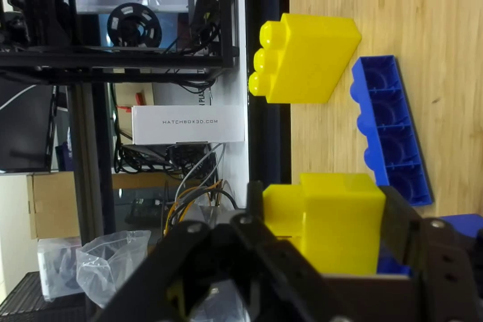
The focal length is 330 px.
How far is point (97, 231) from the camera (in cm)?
116.9
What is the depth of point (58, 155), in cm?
120.7
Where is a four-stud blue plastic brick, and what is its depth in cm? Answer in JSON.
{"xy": [392, 154], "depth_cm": 26.9}
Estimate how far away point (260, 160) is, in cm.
67.1
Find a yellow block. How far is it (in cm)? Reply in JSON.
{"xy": [309, 43], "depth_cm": 32.8}
